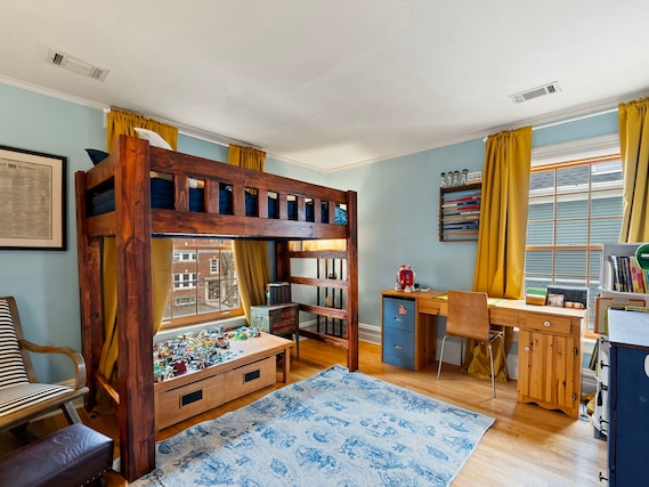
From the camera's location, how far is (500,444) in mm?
1947

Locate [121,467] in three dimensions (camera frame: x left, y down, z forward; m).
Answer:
(1.10, 1.21, 1.62)

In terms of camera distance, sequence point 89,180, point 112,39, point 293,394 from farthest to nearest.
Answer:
point 293,394
point 89,180
point 112,39

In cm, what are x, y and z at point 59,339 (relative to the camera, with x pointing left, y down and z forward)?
(206, 74, 232)

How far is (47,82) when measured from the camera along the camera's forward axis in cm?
214

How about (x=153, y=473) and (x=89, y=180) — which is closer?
(x=153, y=473)

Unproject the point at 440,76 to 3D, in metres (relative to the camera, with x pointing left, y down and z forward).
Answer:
(-0.81, -1.16, 2.12)

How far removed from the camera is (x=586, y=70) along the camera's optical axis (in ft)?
6.70

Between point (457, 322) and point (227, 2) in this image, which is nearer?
point (227, 2)

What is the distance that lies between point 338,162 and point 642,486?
3830 mm

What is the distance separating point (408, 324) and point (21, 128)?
11.8 ft

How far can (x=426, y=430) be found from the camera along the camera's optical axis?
2.06 meters

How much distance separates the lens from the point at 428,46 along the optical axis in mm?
1788

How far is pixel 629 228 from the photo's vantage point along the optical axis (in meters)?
2.35

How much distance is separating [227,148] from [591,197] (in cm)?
359

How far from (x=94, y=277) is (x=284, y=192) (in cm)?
161

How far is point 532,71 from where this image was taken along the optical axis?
206 centimetres

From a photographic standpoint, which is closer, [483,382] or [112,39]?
[112,39]

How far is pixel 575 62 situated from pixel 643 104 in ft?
2.88

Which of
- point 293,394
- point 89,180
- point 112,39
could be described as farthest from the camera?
point 293,394

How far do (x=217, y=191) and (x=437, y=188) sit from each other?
2531 millimetres

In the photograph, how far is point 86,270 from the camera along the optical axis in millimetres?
2271

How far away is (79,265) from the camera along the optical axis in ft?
7.62
